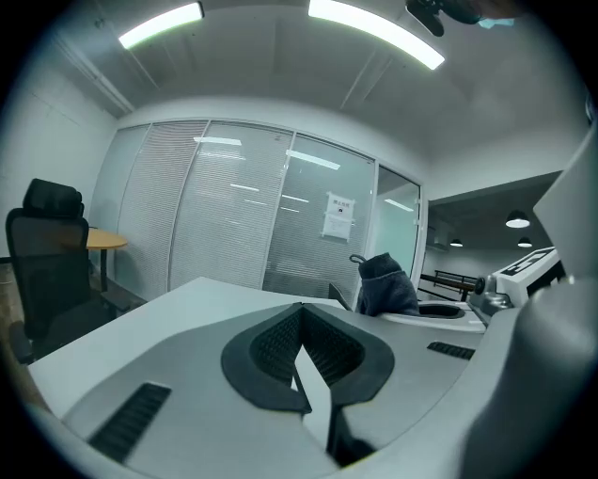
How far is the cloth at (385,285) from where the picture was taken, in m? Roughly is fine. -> Approximately 0.12 meters.
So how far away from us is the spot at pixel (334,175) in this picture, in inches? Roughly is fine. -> Approximately 64 inches.
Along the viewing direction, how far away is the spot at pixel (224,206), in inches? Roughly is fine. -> Approximately 56 inches.
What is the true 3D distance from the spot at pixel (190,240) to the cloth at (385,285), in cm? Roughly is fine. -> Approximately 180 centimeters.
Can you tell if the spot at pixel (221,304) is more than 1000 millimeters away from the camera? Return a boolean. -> False
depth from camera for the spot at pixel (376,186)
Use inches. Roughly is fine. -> Approximately 68 inches.
